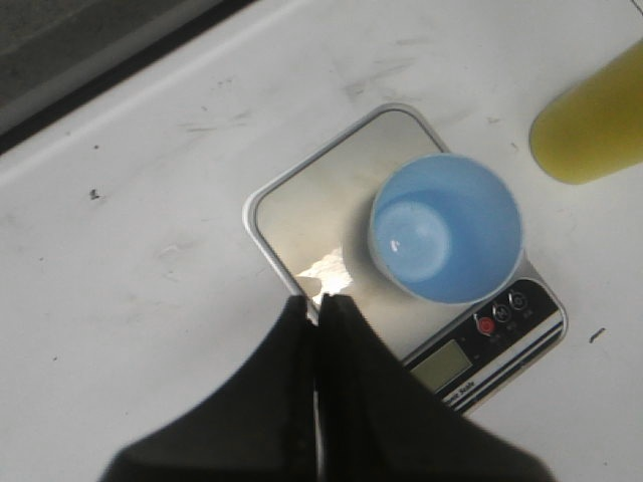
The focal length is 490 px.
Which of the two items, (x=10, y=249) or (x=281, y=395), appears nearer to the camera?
(x=281, y=395)

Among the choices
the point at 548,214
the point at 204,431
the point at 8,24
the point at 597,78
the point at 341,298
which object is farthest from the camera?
the point at 548,214

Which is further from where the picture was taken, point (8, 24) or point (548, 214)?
point (548, 214)

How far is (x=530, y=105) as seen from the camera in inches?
14.79

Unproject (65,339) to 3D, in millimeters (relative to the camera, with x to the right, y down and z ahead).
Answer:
(-174, 82, 337)

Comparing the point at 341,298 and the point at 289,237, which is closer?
the point at 341,298

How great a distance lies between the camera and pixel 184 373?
33.7 centimetres

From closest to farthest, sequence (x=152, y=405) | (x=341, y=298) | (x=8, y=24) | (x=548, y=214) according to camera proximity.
(x=341, y=298)
(x=8, y=24)
(x=152, y=405)
(x=548, y=214)

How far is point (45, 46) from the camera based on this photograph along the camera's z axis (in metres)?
0.285

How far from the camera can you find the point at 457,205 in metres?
0.283

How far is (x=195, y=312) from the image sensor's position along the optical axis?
0.343 meters

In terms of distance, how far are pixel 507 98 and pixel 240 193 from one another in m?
0.213

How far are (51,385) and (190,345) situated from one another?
3.69 inches

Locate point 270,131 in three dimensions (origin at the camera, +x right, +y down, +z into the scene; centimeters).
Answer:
(-3.8, -6.5, 36.3)

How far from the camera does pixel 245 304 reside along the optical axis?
0.345 m

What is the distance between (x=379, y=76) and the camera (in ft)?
1.224

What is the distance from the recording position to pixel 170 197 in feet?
1.161

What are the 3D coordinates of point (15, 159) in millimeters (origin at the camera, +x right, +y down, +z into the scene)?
(-218, -42, 353)

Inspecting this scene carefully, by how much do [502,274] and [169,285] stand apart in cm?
22.1

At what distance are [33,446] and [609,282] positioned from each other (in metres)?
0.411

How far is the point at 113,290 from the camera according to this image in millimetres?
343

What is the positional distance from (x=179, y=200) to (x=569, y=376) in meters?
0.300

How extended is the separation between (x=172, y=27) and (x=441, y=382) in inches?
12.16
